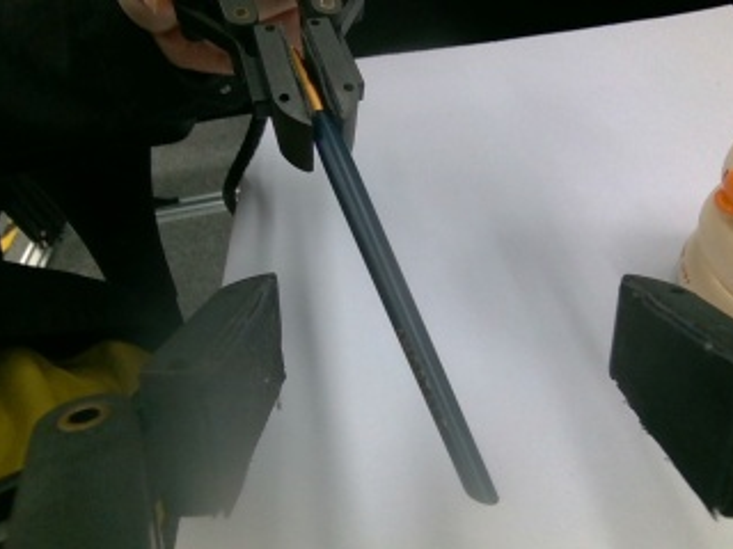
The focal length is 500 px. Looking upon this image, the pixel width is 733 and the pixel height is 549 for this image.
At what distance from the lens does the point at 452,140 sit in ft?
1.318

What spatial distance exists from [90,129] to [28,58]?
4.9cm

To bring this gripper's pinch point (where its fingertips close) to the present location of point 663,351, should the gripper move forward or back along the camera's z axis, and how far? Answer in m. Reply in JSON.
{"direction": "back", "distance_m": 0.035}

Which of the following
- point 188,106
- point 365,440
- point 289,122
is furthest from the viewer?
point 188,106

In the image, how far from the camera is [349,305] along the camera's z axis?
1.005 feet

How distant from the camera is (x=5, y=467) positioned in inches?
12.15

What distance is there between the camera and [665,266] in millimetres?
285

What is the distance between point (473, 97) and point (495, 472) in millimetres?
332

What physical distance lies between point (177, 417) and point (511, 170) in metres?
0.340

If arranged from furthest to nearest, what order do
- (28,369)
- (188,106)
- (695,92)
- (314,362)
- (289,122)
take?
(695,92) → (28,369) → (188,106) → (314,362) → (289,122)

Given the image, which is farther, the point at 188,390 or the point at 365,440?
the point at 365,440

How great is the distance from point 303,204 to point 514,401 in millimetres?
212

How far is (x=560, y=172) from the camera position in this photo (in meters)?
0.355

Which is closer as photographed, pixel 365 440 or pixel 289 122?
pixel 289 122

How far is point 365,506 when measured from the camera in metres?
0.228

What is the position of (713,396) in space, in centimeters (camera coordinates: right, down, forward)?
(4.9, 1.7, 6.6)

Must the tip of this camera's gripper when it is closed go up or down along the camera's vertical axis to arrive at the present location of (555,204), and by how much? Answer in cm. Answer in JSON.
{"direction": "up", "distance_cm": 5.5}

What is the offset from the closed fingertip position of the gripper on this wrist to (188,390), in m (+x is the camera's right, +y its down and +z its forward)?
(-0.041, 0.009, -0.043)

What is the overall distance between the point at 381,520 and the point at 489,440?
62 millimetres

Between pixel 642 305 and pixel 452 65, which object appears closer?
pixel 642 305

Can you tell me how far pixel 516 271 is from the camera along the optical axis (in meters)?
0.303

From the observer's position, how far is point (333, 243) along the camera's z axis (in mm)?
343

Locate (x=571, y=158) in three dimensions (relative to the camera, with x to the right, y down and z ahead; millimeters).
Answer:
(155, -87, 363)

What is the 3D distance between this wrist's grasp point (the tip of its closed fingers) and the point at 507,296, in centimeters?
19.2

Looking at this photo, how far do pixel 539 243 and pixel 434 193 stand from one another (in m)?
0.088

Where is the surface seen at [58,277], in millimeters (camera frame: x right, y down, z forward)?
(-226, 2, 383)

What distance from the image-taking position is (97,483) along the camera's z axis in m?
0.055
